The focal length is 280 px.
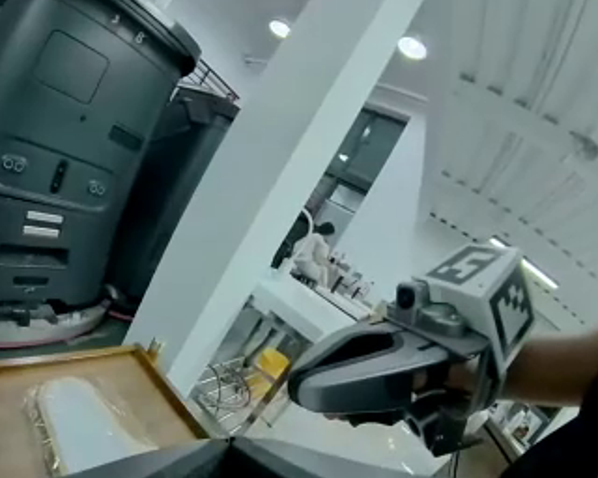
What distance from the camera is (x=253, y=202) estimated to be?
74.8 centimetres

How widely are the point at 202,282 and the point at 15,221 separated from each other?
520 mm

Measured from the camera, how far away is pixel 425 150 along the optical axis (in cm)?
333.9

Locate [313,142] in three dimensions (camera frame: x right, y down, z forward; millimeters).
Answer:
(43, -262, 791)

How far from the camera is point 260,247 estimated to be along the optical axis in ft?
2.711

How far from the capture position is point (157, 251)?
1.042 metres

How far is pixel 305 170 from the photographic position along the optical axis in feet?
2.726

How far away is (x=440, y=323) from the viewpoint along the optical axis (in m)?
0.191

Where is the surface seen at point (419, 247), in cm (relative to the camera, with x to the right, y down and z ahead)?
(237.7, 10.6, 563.6)

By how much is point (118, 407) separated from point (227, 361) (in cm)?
122.2

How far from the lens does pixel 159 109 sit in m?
0.777

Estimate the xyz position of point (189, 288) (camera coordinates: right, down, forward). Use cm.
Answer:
(-31.2, 13.6, 75.9)

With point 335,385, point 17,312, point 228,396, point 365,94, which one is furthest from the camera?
point 228,396

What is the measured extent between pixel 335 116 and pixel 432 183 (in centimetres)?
398.7

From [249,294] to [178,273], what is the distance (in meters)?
0.249

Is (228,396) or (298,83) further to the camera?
(228,396)

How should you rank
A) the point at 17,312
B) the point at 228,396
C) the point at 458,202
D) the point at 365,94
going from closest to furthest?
the point at 17,312
the point at 365,94
the point at 228,396
the point at 458,202

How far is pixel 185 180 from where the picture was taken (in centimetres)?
104.0

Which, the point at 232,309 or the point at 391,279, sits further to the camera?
the point at 391,279

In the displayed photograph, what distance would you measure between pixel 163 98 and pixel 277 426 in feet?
5.196

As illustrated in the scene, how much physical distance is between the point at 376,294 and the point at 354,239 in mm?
1190

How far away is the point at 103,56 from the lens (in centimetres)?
53.5
